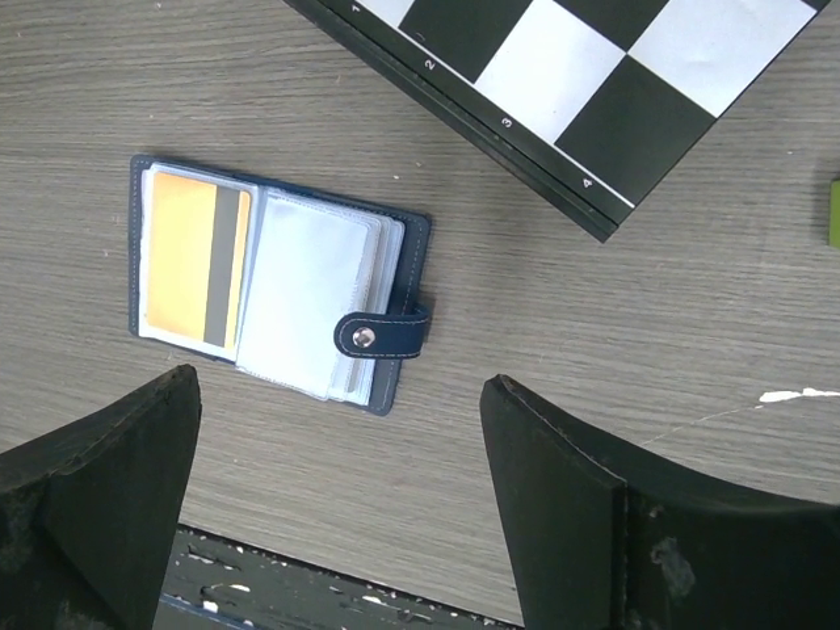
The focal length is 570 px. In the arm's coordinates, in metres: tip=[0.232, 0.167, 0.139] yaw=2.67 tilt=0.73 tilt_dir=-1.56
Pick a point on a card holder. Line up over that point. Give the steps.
Card holder: pixel (276, 265)
Spot straight below the gripper: (450, 290)
Gap right in the picture ≈ -0.085 m
Gap up in the picture ≈ 0.007 m
Picture right, in the arm's axes = (cos(yaw), sin(yaw)) = (cos(2.67), sin(2.67)) = (-0.891, 0.454)
Picture up, in the arm's axes = (-sin(yaw), cos(yaw)) = (-0.454, -0.891)
Move = gap right · picture right + gap up · picture up = -0.085 · (-0.891, 0.454) + 0.007 · (-0.454, -0.891) = (0.073, -0.045) m
Goal = tip + move = (0.232, 0.167) + (0.073, -0.045) = (0.305, 0.122) m
Distance to move = √(0.073² + (-0.045)²) = 0.086 m
Lined up before moving (within 0.02 m)? 0.086 ≥ 0.02, so no
